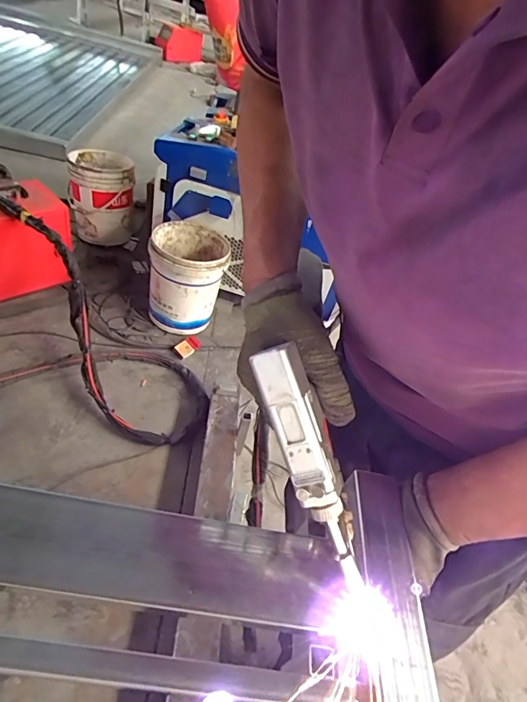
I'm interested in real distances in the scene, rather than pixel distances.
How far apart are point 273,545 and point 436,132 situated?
41.1cm

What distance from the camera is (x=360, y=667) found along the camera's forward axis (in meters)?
0.334

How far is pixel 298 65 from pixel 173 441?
1243mm

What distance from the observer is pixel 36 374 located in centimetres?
144.4

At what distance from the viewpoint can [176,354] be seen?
168.0 cm

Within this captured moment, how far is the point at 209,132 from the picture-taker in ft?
5.158

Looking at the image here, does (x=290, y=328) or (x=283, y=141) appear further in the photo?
(x=283, y=141)

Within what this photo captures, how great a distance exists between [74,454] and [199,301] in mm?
714

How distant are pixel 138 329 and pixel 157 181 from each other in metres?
0.603

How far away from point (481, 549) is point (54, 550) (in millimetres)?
675

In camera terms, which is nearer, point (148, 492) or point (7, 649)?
point (7, 649)

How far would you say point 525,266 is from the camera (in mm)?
198

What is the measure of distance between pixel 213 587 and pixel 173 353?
1378 millimetres

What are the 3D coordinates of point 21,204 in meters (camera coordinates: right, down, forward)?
(-0.852, -0.515, 1.477)

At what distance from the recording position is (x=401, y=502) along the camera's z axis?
0.444m

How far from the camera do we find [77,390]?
143.7 centimetres

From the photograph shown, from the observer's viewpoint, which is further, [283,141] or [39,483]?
[39,483]

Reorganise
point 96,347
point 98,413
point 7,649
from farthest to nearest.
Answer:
1. point 96,347
2. point 98,413
3. point 7,649

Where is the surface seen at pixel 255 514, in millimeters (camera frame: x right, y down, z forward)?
(-20, 428, 1097)

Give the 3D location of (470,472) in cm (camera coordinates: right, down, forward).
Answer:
(20.3, 11.9, 41.1)

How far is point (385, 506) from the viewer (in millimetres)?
436

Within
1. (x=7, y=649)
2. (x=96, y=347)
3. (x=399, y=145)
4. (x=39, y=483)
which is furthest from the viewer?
(x=96, y=347)

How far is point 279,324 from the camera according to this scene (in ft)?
1.221
